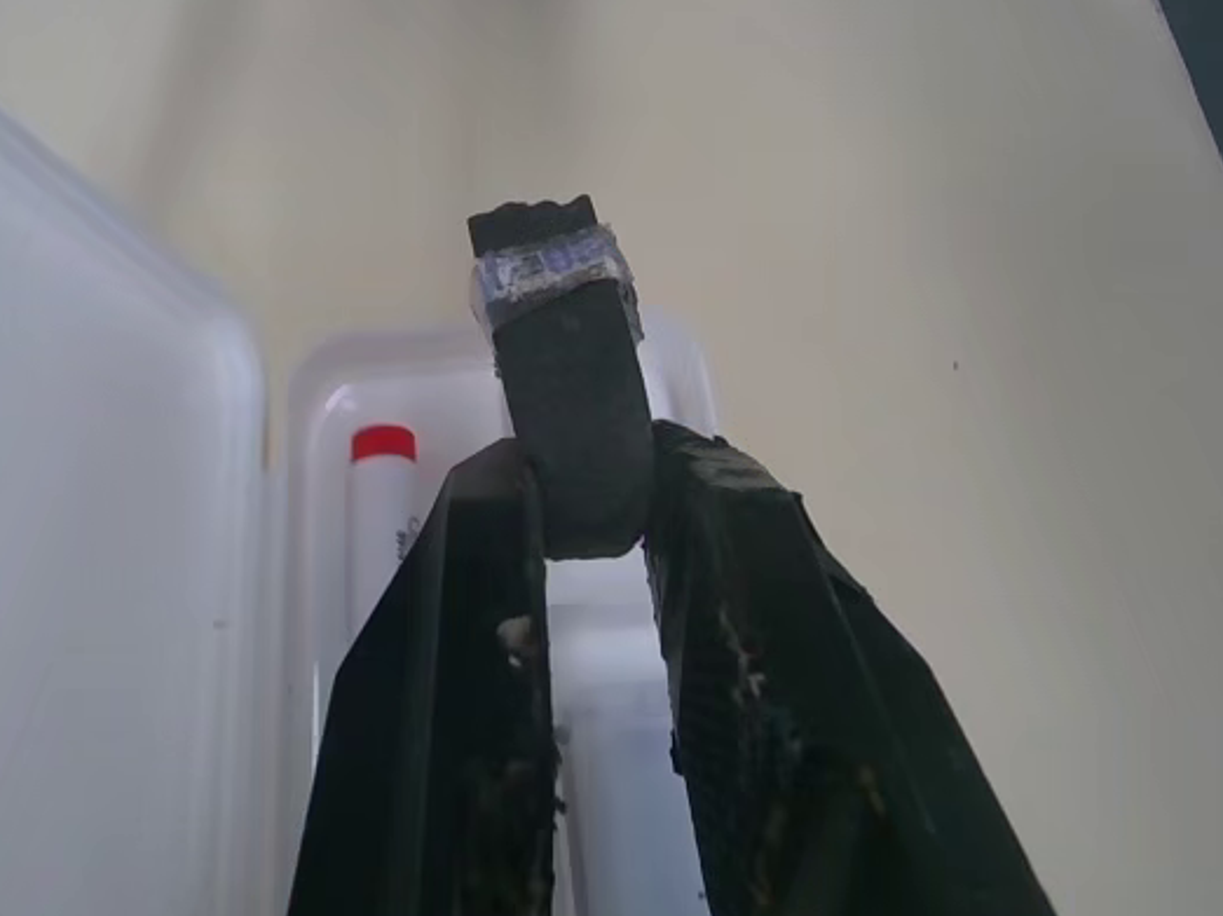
- Range to the small black stick at (558, 368)? In inches, please. Leave out the unit.
= 3.5
- The length of the small black stick at (558, 368) is what? In inches, please. Leave out the unit.
= 1.4
- What gripper opening do I need for the small black stick at (558, 368)? In inches, please. Leave out the unit.
= 0.5
